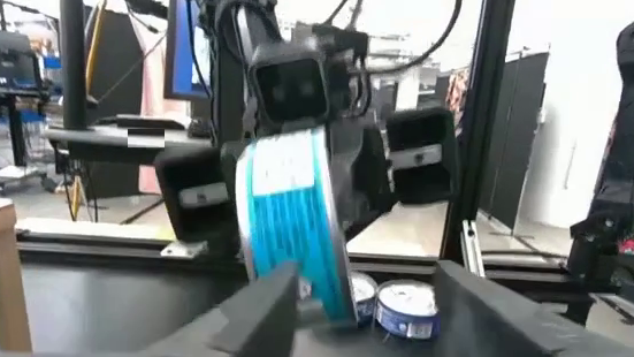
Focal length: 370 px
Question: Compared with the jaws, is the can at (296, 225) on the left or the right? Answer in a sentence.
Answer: I'd say left.

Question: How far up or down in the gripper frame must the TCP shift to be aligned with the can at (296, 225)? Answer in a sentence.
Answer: Nudge it 5 millimeters up.

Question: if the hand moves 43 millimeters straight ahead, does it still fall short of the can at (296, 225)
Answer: Nope.

